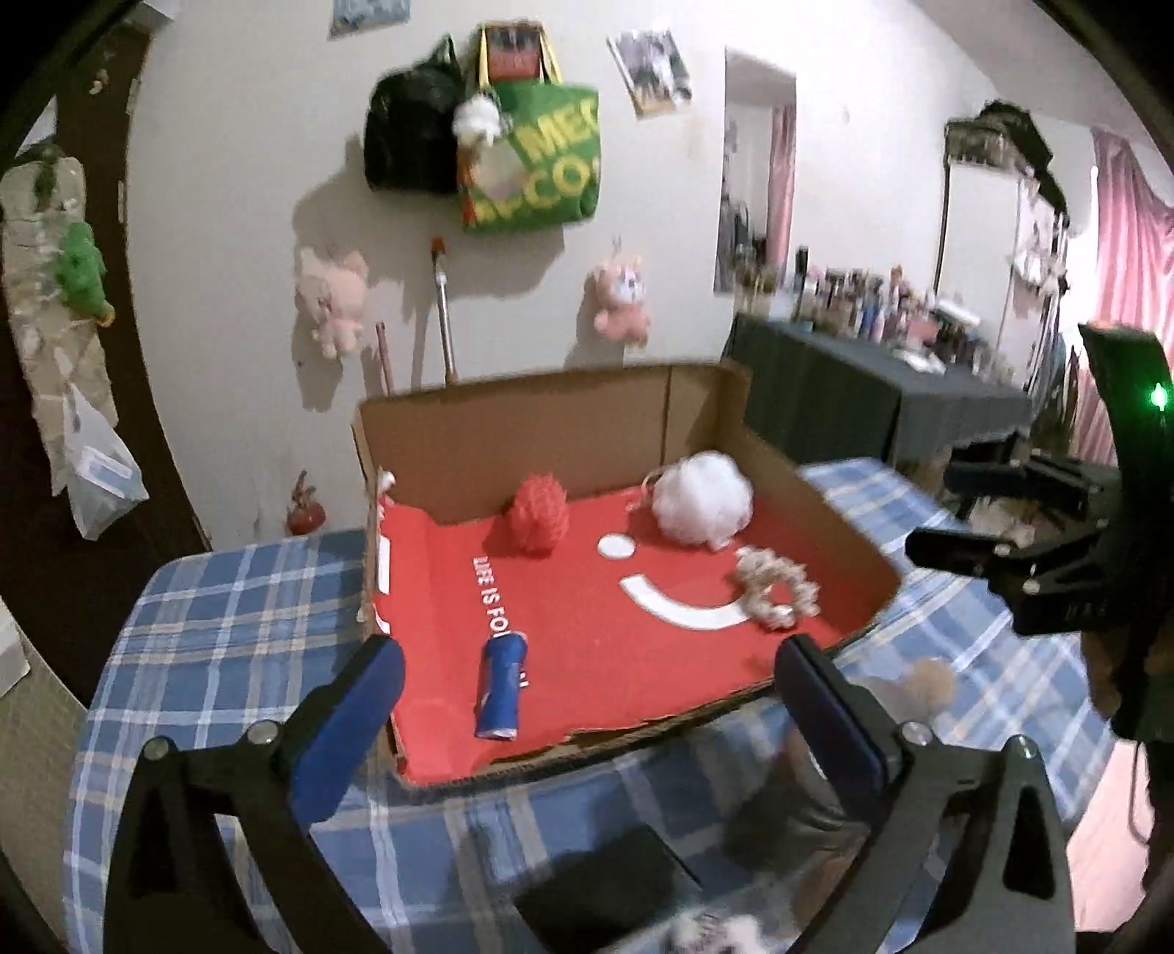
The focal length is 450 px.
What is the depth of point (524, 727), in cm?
25.3
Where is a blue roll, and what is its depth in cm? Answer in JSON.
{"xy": [503, 660], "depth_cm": 27.6}
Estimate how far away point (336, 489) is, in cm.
122.7
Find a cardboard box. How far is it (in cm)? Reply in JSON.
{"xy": [458, 448], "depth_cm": 37.8}
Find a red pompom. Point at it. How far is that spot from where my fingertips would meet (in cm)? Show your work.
Where the fingertips would meet: at (587, 626), depth ≈ 13.1 cm
Red pompom: at (540, 514), depth ≈ 35.7 cm
Ahead = object depth - fingertip depth = 35.7 - 13.1 = 22.6 cm
Right of the fingertips ≈ -3.8 cm
Down from the fingertips ≈ -3.0 cm
Straight-line distance = √(ahead² + right² + down²) = √(22.6² + (-3.8)² + (-3.0)²) = 23.1 cm
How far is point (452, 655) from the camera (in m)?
0.292
